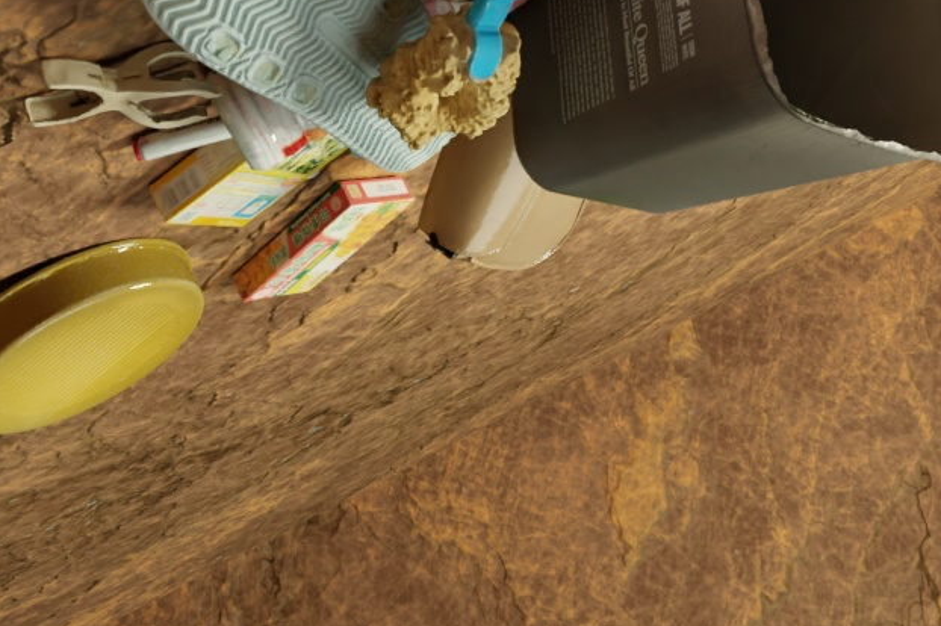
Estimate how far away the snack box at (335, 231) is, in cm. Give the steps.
Opposite edges: (247, 301), (394, 176)
Actual size ≈ 16.2 cm
Size in the image = √((394 − 247)² + (301 − 176)²) = 193 px
Focal length ≈ 1390 px
Distance from the camera = focal length × actual size / size in the image = 1390 × 16.2 / 193 = 116.7 cm
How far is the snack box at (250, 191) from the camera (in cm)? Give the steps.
Opposite edges: (156, 179), (342, 154)
Actual size ≈ 12.7 cm
Size in the image = √((342 − 156)² + (179 − 154)²) = 188 px
Distance from the camera = focal length × actual size / size in the image = 1390 × 12.7 / 188 = 93.9 cm
